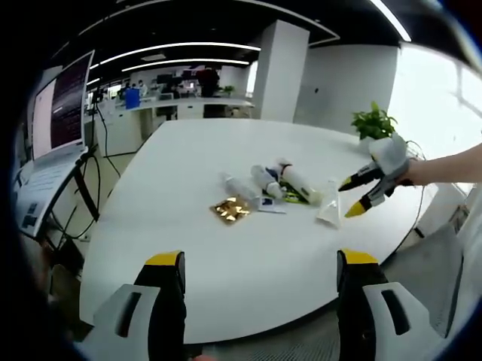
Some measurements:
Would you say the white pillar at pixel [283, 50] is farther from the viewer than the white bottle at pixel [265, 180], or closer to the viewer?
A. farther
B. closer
A. farther

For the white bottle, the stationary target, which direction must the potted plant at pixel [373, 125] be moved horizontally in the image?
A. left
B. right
A. left

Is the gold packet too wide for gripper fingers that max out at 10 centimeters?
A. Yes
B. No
B. No

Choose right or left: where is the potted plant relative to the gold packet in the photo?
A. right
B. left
A. right

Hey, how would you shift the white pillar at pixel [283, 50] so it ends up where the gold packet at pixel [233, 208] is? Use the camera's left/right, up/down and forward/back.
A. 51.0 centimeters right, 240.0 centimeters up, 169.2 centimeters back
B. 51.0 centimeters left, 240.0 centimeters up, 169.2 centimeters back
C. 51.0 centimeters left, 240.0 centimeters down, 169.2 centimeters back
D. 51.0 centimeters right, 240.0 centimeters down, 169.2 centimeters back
C. 51.0 centimeters left, 240.0 centimeters down, 169.2 centimeters back

